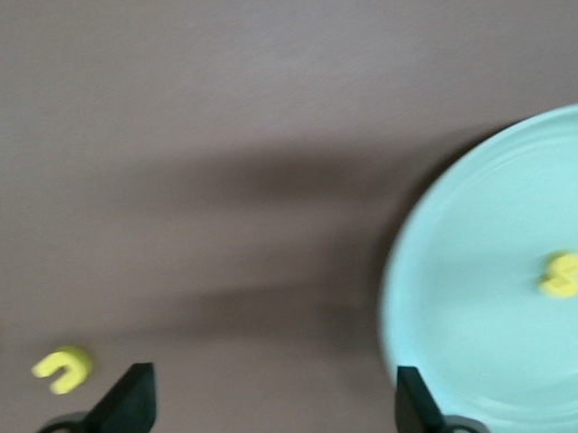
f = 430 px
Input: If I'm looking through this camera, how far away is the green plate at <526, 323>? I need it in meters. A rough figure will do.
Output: That's 0.23 m.
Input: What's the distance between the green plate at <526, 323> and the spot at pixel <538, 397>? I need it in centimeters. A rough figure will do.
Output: 5 cm
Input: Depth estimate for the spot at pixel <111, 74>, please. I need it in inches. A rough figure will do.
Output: Approximately 9 in.
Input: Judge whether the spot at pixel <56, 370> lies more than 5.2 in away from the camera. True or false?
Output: True.
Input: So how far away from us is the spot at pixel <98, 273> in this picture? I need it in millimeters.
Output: The camera is 244 mm from the spot at pixel <98, 273>.
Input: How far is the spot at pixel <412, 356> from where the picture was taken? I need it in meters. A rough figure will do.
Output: That's 0.23 m.
